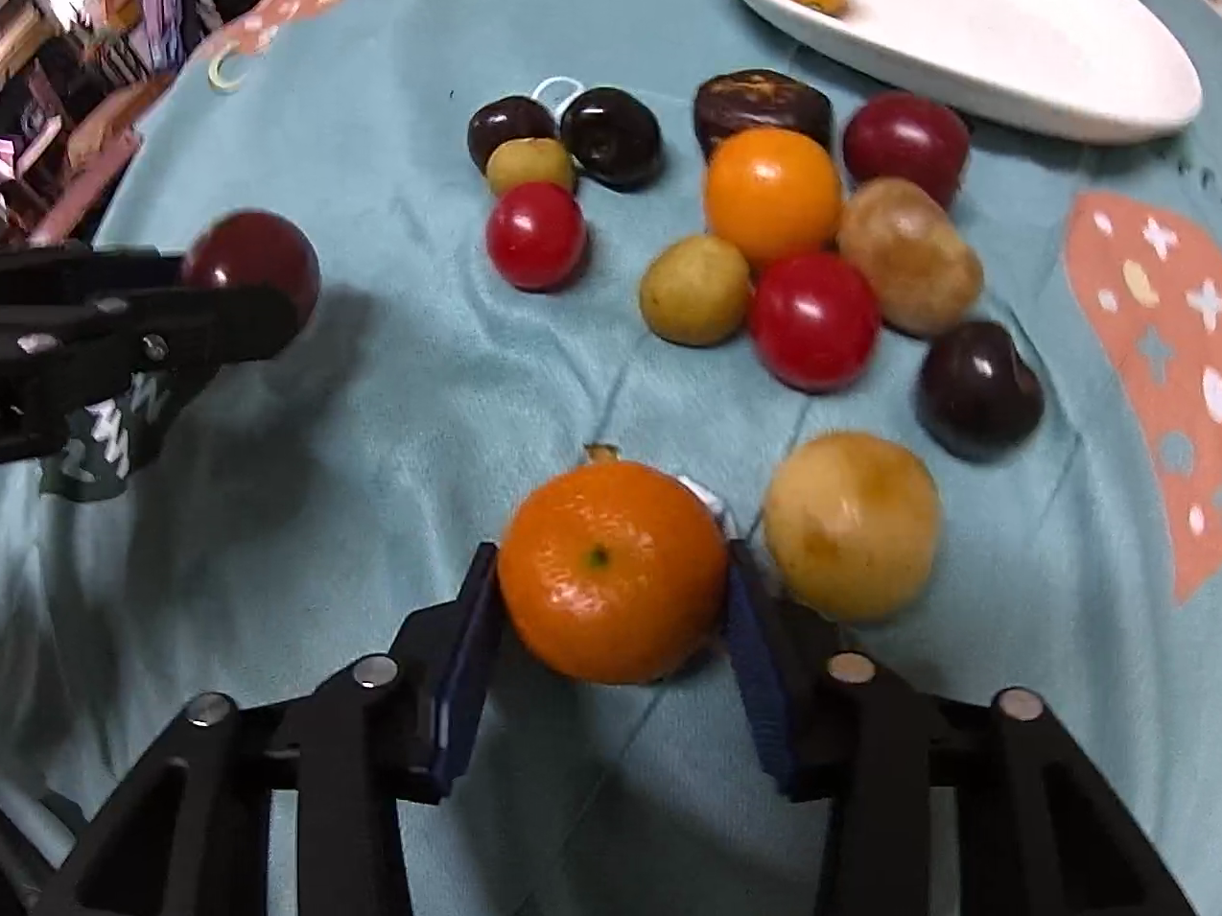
1. Which side of the frame, left or right, would you cut away to lose the yellow-brown fruit at (851,526) while keeping the mandarin at (612,571)?
A. right
B. left
A. right
2. If this photo were flipped vertically, top to bottom, would the yellow-brown fruit at (851,526) be on the left or right side of the mandarin at (612,571)?
A. left
B. right
B. right
